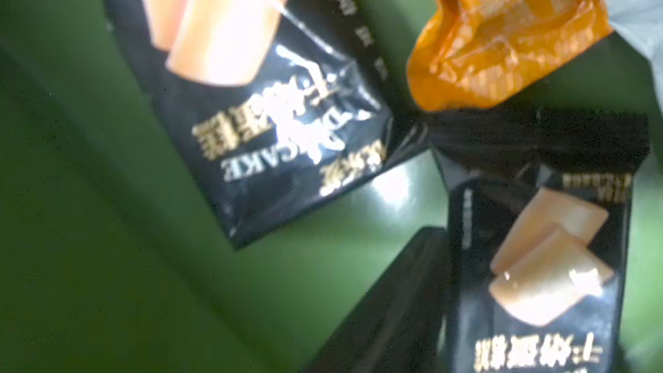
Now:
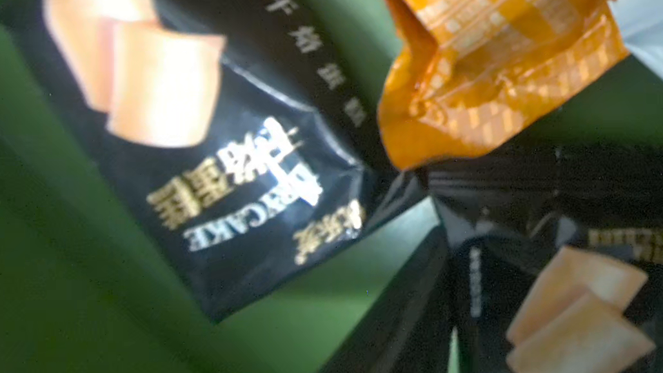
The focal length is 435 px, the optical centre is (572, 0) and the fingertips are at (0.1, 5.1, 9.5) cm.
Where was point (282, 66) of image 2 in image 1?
[330, 23]
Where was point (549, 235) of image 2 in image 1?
[530, 179]
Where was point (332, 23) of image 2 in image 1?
out of view
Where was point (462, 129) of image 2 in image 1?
[472, 85]
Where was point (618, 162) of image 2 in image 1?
[586, 122]
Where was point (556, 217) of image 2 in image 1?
[536, 164]
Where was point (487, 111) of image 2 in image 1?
[494, 73]
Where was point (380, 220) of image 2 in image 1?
[395, 160]
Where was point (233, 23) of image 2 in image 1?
out of view
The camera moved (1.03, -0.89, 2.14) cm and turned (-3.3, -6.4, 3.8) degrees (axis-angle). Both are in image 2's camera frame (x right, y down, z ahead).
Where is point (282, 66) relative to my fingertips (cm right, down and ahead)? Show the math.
In image 1: (330, 23)
Lens distortion: small
Corrected for the turn = (330, 23) rotated by (3.3, 6.4, -3.8) degrees = (392, 11)
Disparity in x = 392 − 282 = 110 px
Pixels from centre = 392 − 572 = -180 px
Depth = (focal length × move right − pixels from centre × move ahead) ÷ disparity = (435 × 1.03 − (-180) × 2.14) ÷ 110 = (448.05 − (-385.2)) ÷ 110 = 833.25 ÷ 110 = 7.6 cm
Right of the camera = (x − centre x) × depth ÷ focal length = (282 − 572) × 7.6 ÷ 435 = -5.1 cm
Down from the camera = (y − centre y) × depth ÷ focal length = (66 − 0) × 7.6 ÷ 435 = 1.2 cm
Offset = (right, down, depth) − fingertips = (-5.1, 1.2, 7.6) − (0.1, 5.1, 9.5) = (-5.2, -3.9, -1.9) cm
Between the fingers? no
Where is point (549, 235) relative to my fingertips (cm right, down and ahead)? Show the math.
In image 1: (530, 179)
Lens distortion: small
Corrected for the turn = (530, 179) rotated by (3.3, 6.4, -3.8) degrees = (590, 151)
Disparity in y = 151 − 235 = -84 px
Pixels from centre = 151 − 0 = 151 px
Depth = (focal length × move down − pixels from centre × move ahead) ÷ disparity = (435 × (-0.89) − 151 × 2.14) ÷ (-84) = (-387.15 − 323.14) ÷ (-84) = -710.29 ÷ (-84) = 8.5 cm
Right of the camera ≈ -0.4 cm
Down from the camera ≈ 4.3 cm
Offset = (right, down, depth) − fingertips = (-0.4, 4.3, 8.5) − (0.1, 5.1, 9.5) = (-0.5, -0.8, -1.0) cm
Between the fingers? maybe
